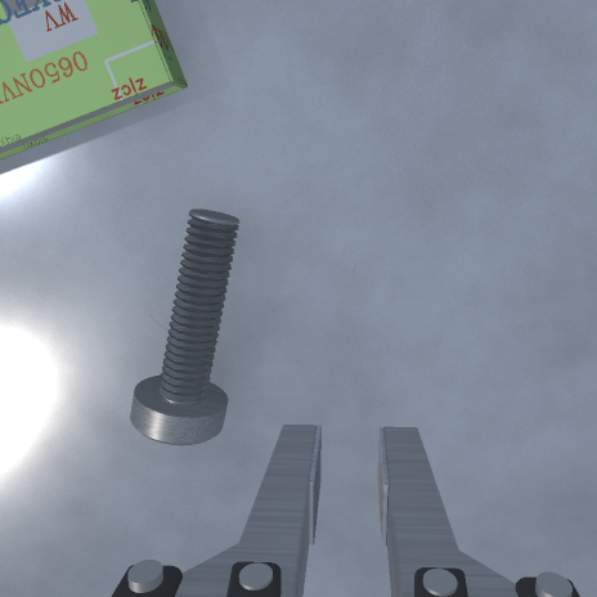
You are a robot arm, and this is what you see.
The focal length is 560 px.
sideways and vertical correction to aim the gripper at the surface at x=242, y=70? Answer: 4.3 cm to the left, 9.8 cm up
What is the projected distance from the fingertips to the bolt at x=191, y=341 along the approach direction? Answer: 8.9 cm
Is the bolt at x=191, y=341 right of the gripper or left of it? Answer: left
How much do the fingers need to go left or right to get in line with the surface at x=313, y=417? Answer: 1.7 cm to the left
